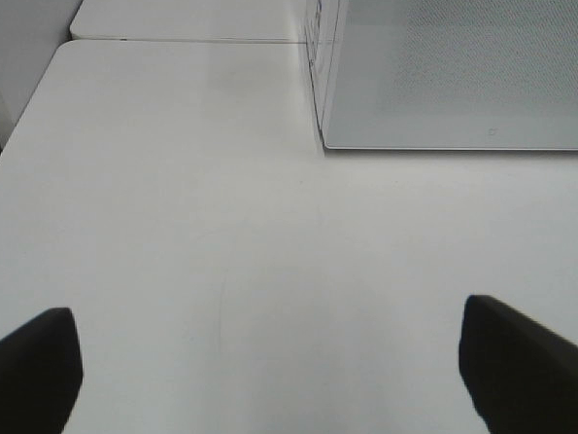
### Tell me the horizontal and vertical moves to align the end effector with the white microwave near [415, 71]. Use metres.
Adjust 0.144 m right and 0.031 m up.

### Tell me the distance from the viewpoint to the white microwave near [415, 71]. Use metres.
That's 0.447 m.

